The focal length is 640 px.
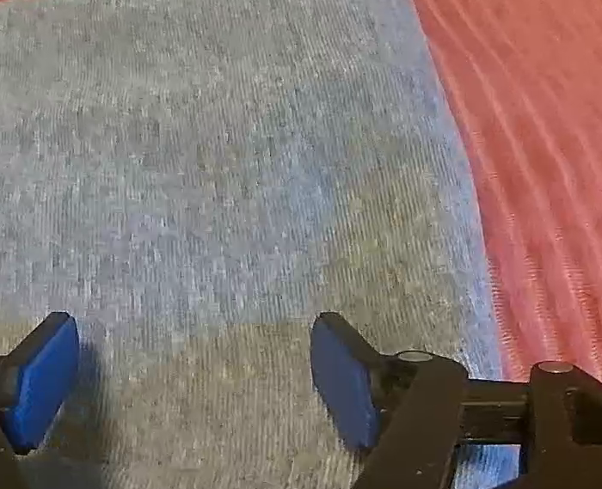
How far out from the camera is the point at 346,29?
0.726ft

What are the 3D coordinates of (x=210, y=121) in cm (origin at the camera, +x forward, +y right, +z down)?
(20.5, -2.9, -4.0)

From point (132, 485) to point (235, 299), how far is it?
0.06 meters

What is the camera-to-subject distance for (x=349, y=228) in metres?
0.18

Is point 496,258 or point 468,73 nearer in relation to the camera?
point 496,258

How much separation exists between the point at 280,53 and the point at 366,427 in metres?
0.15

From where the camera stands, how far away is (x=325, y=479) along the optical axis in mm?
145

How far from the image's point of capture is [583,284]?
183mm

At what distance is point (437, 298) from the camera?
0.16 meters

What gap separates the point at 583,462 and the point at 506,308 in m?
0.11

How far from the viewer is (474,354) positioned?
0.15 m

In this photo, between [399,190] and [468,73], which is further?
[468,73]

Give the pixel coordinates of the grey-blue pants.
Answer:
(99, 145)

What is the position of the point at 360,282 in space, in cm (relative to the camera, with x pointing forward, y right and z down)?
(17.1, 1.6, 1.0)

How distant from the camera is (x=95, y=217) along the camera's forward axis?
187 mm

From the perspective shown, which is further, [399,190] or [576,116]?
[576,116]

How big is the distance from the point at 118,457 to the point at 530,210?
14.4 centimetres

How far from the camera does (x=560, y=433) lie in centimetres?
7.7
